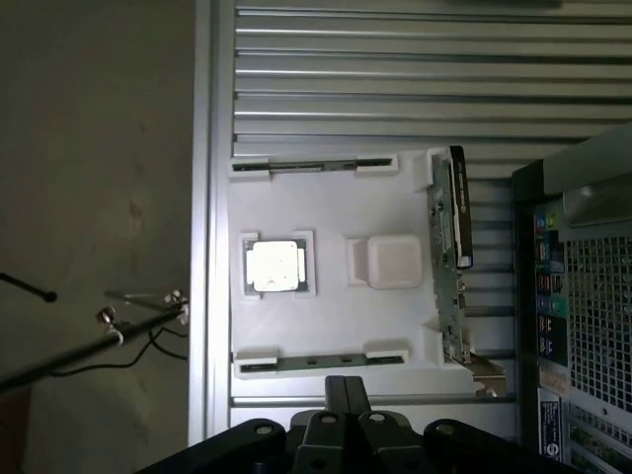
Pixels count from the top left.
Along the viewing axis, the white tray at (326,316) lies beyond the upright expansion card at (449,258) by 6 cm.
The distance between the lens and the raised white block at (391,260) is 20 cm.
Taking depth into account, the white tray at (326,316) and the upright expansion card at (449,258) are 12 cm apart.
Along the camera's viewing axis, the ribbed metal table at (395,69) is 37 cm out.
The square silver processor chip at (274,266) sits 33 cm from the camera.
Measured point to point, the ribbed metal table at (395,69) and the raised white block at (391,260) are 24 cm apart.
